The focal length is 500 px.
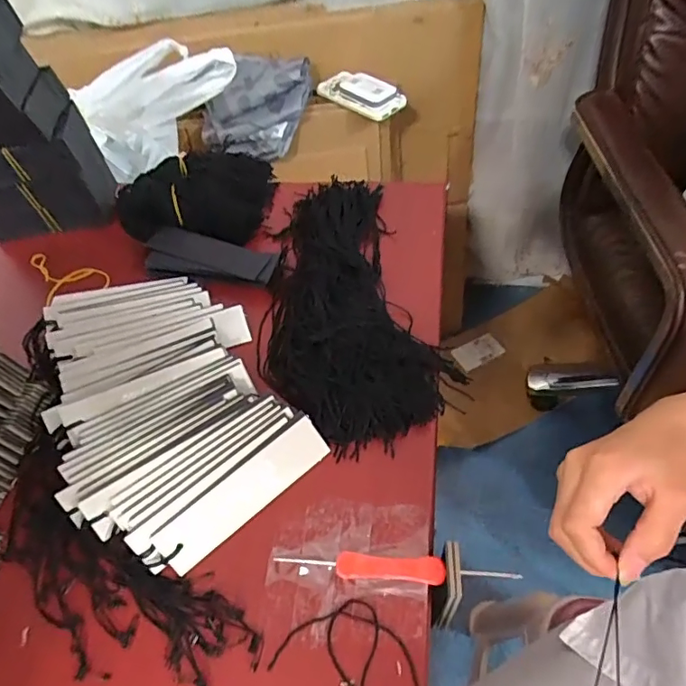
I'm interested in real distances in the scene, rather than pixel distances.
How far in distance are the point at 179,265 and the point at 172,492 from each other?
0.229 meters

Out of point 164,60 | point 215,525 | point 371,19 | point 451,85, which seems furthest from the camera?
point 451,85

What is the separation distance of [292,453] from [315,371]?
66 millimetres

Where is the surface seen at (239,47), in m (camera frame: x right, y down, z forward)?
(-0.202, -0.576, 1.034)

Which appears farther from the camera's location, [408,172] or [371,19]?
[408,172]

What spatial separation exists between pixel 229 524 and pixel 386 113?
30.30 inches

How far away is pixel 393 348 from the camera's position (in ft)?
1.304

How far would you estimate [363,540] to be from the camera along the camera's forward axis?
31.4 cm

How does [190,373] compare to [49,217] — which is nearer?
[190,373]

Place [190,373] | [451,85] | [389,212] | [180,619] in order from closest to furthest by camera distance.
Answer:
[180,619], [190,373], [389,212], [451,85]

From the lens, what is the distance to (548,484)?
103.0cm

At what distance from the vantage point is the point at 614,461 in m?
0.287

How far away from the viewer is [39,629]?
301 millimetres

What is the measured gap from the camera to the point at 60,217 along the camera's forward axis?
54.4 centimetres

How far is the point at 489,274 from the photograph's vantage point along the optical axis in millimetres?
1288

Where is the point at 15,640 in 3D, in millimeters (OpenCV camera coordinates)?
(-201, 184, 299)

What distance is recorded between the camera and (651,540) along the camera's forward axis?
0.275 m

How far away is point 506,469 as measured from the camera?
3.486 feet

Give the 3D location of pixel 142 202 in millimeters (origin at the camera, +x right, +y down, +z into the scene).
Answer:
(-191, -132, 492)

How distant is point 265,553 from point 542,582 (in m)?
0.827

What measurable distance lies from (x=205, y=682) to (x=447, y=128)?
3.285 feet

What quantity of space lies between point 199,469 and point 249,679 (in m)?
0.131

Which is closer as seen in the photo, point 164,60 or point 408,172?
point 164,60
